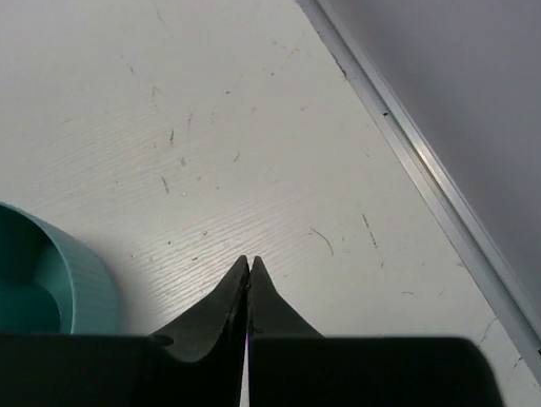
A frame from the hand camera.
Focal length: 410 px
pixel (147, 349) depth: 4 cm.
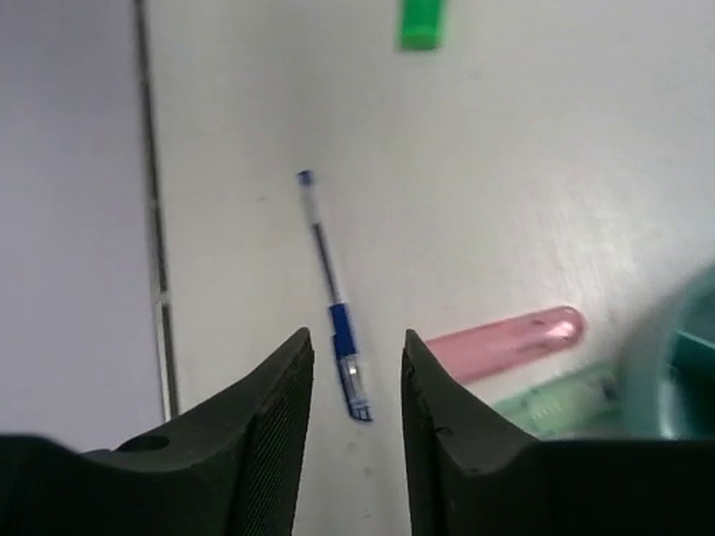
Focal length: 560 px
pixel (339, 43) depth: 36 cm.
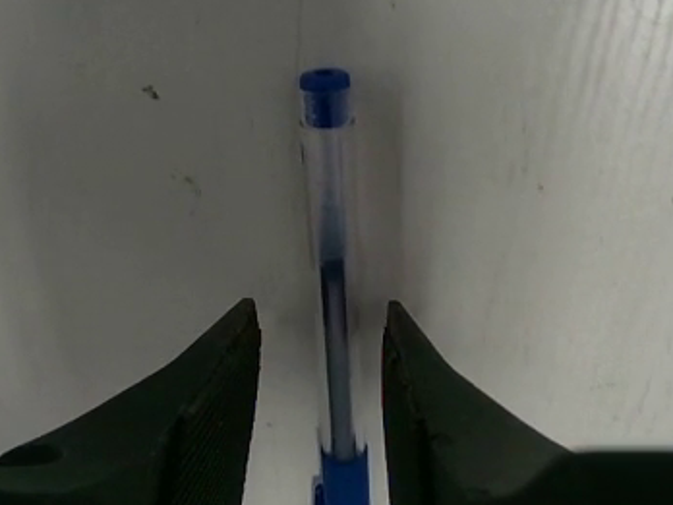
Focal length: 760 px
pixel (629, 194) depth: 13 cm.
